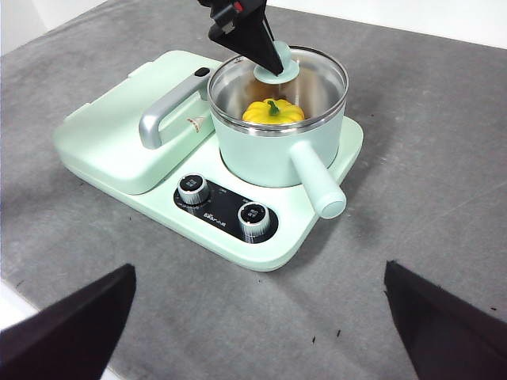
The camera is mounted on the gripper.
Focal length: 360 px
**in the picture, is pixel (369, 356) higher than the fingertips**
No.

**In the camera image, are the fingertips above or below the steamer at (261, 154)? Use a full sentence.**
The fingertips appear below the steamer at (261, 154) in the camera image.

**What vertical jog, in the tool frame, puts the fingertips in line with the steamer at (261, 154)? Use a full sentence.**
For the arm to point straight at the steamer at (261, 154), its up/down shift in the gripper's frame is 0.03 m down.

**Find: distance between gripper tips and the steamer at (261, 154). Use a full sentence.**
The gap between the jaw tips and the steamer at (261, 154) is about 0.27 m.

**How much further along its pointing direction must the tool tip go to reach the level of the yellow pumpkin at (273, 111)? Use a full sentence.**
To be level with the yellow pumpkin at (273, 111), the gripper must still advance 0.32 m.

